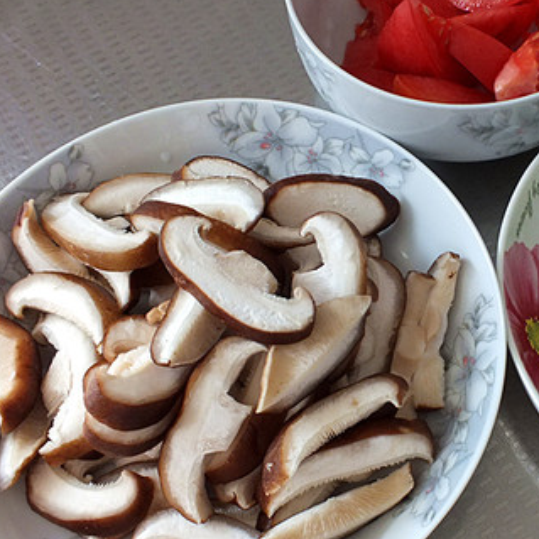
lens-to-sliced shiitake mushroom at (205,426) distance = 42.6 cm.
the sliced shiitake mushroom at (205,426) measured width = 1.9 cm.
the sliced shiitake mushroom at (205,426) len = 5.5 cm.
